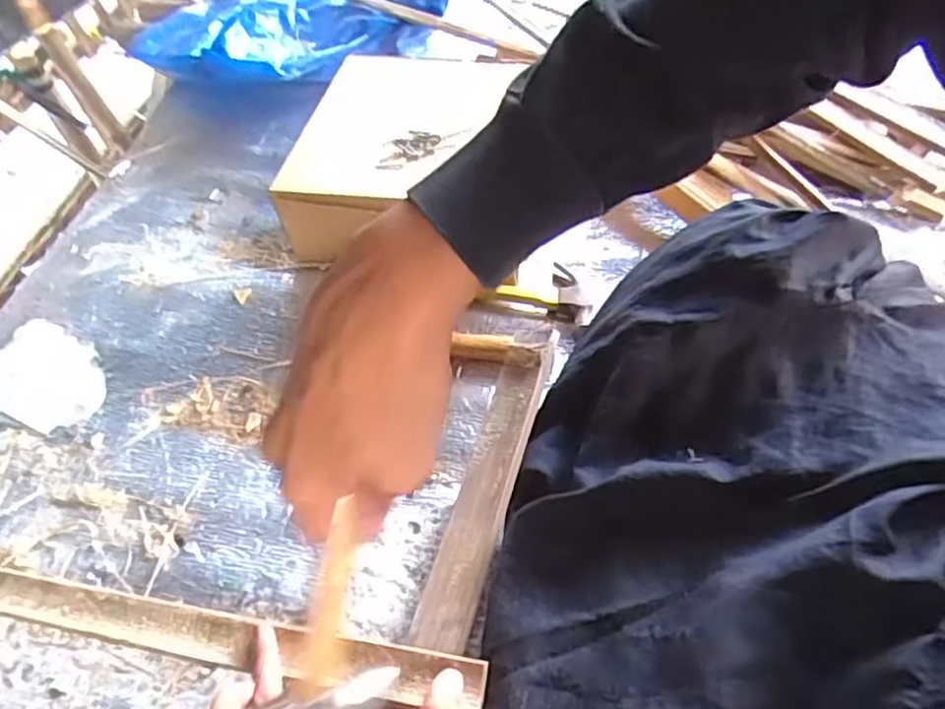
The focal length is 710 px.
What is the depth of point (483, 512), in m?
0.49
